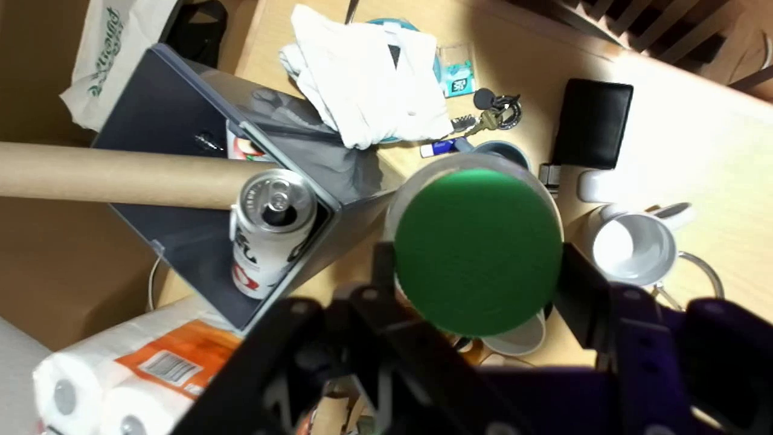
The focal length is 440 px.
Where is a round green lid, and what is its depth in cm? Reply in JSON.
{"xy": [477, 251], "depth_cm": 15.8}
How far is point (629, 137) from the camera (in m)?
0.60
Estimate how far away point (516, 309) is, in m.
0.16
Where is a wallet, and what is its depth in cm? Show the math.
Position in the image: (594, 124)
Edges: (582, 166), (601, 81)
Span in pixels = sqrt((601 - 582)**2 + (166 - 81)**2) = 87 px
True span ~ 11.1 cm
Depth = focal length * true span / span in pixels = 440 * 11.1 / 87 = 56.1 cm
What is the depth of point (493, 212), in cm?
15.6
